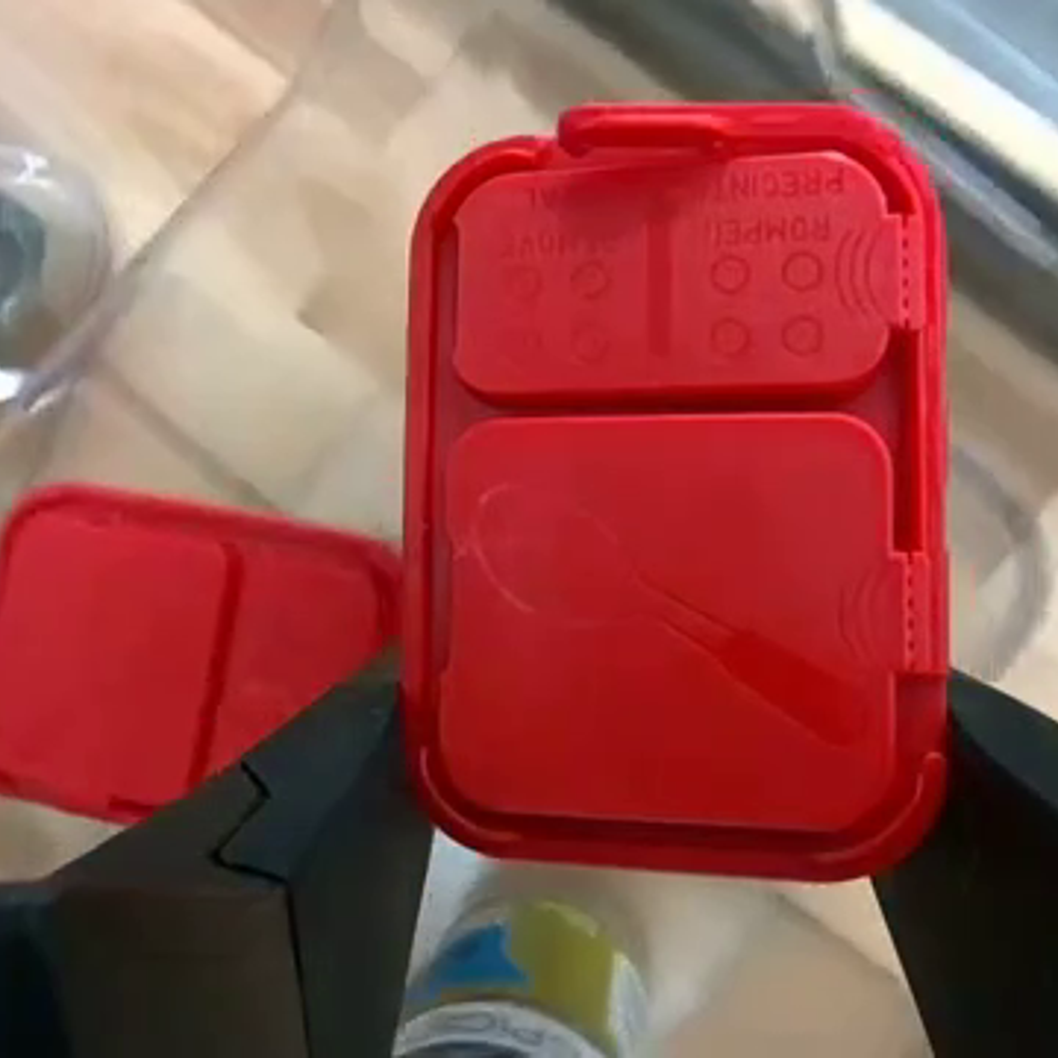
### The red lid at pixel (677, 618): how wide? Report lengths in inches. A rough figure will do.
2 inches

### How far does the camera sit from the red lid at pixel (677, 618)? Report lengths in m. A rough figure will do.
0.08 meters

